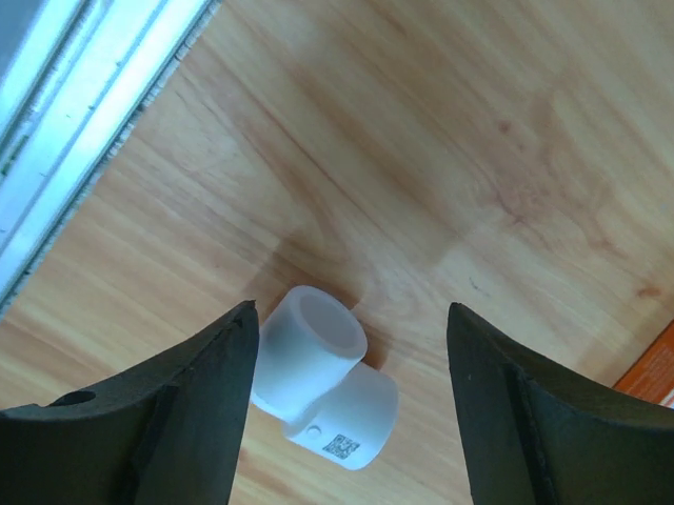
To close up the packing gap between the gripper and the metal frame rail at pixel (28, 147), which direction should the metal frame rail at pixel (28, 147) be pushed, as seen from the camera, right or left? Answer in JSON.
Answer: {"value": "right"}
To keep a tool well away from the metal frame rail at pixel (28, 147), on which side of the fitting at pixel (323, 377) should it wait, right or left in the image? Answer in JSON.
Answer: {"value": "right"}
